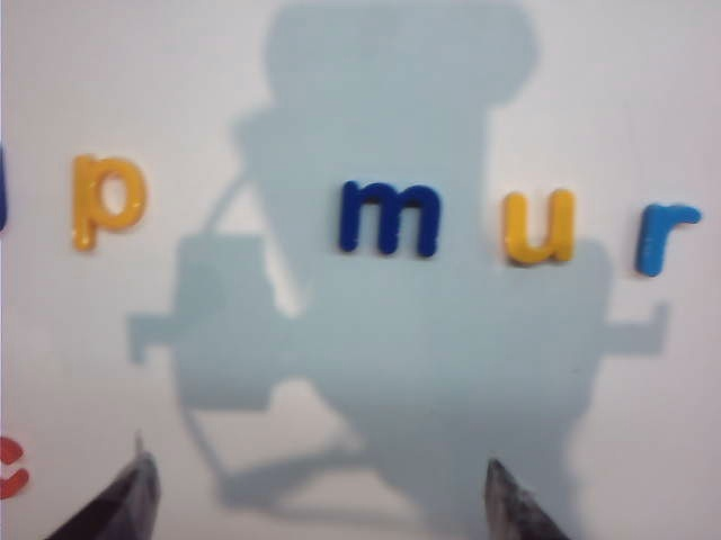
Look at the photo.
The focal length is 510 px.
Query: Can you tell how far pixel column 534, row 406 is from the camera?
Result: 185 millimetres
Query: Camera-to-pixel column 409, row 163 range?
Result: 171 millimetres
Query: From this vantage point, how far off is pixel column 356, row 361?
Result: 185 millimetres
Query: how far away is pixel column 648, row 44 from pixel column 429, row 93
Result: 69 millimetres
Query: Looking at this photo, what's the depth of pixel column 613, row 140?
Result: 167 millimetres
Query: Pixel column 648, row 44 — depth?
Result: 161 millimetres
